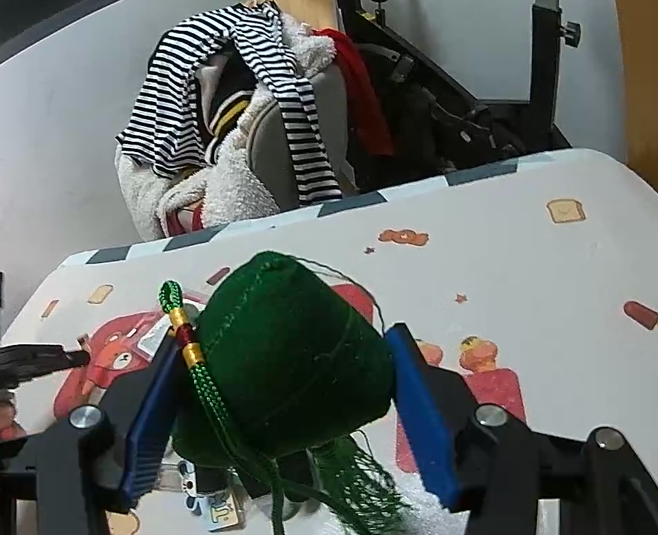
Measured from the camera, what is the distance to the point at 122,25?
0.968 metres

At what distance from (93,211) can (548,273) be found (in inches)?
46.12

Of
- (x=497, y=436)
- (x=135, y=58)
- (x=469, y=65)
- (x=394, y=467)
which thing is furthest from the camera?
(x=469, y=65)

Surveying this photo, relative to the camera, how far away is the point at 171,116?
0.876m

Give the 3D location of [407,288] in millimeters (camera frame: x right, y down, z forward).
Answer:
(76, 21, 410)

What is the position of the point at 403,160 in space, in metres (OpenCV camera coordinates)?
(0.202, -0.280, 1.094)

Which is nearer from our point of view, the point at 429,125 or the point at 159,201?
the point at 159,201

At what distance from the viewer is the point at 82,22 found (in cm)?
89.4

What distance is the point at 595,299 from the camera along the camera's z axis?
1.023ft

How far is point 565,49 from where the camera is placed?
880 millimetres

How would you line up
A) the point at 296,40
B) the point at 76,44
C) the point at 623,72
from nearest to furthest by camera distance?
1. the point at 623,72
2. the point at 296,40
3. the point at 76,44

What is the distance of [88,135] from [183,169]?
0.365m

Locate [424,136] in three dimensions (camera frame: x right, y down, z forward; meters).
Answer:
(0.271, -0.358, 1.123)

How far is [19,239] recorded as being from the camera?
0.978m

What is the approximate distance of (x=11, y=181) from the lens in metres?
0.914

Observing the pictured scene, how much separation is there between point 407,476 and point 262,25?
2.838 ft

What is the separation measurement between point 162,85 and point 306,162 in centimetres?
42.8

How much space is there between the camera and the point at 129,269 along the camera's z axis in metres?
0.630

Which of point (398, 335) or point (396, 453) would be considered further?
point (396, 453)

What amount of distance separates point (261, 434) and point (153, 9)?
4.268 ft

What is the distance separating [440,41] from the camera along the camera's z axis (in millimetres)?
1172

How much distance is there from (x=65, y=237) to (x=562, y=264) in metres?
1.220
